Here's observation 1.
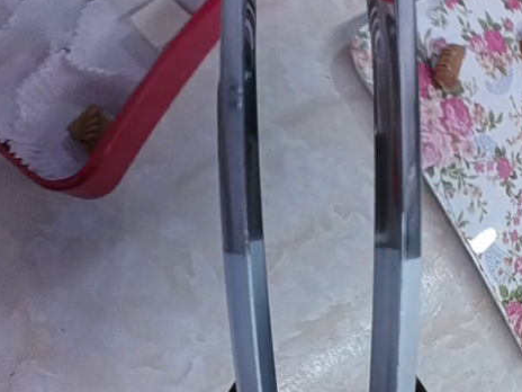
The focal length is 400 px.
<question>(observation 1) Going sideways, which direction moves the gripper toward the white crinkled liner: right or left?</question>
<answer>Left.</answer>
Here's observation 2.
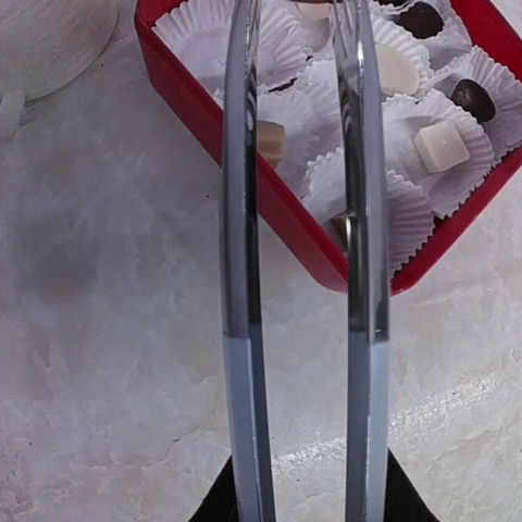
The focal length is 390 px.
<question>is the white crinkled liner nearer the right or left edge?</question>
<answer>Right.</answer>
